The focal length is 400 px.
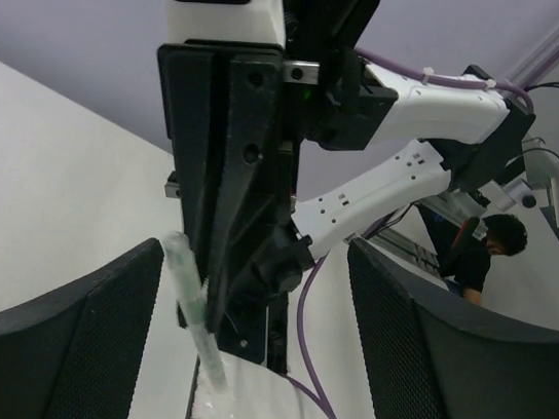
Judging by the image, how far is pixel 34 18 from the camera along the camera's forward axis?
623 millimetres

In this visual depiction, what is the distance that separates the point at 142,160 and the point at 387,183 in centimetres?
40.2

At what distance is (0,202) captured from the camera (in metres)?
0.457

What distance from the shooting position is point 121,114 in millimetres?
719

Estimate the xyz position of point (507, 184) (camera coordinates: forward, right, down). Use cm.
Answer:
(79.7, 45.2, -5.0)

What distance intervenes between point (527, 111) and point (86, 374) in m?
0.466

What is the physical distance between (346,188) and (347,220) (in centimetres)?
4.4

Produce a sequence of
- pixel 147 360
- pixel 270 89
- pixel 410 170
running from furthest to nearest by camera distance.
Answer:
pixel 410 170
pixel 147 360
pixel 270 89

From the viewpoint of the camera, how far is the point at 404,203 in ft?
1.613

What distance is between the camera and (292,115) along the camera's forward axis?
0.214 meters

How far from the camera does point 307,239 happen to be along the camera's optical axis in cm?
47.7

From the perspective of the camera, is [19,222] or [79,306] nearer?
[79,306]

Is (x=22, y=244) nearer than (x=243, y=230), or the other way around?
(x=243, y=230)

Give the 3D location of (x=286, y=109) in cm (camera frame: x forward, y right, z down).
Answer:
(21.1, 0.3, -5.3)

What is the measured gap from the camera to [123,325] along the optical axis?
11.9cm

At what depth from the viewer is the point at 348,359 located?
620 millimetres

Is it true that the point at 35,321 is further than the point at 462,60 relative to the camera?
No

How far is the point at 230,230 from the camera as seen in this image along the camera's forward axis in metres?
0.179

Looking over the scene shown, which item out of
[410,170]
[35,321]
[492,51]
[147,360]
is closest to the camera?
[35,321]

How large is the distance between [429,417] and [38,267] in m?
0.457

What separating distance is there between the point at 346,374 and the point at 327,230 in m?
0.251

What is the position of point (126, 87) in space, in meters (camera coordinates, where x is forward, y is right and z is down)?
(0.691, -0.268, -0.214)
